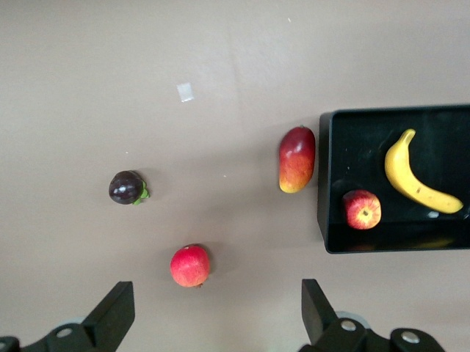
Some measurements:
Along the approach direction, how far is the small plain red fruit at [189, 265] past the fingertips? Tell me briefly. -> Still 36.4 centimeters.
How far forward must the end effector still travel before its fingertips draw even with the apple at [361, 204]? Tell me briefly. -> About 34.8 centimeters.
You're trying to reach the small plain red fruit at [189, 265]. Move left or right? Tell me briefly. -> Left, I think.
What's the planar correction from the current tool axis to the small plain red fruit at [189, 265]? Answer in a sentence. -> It's 8.0 centimeters to the left and 13.5 centimeters down.
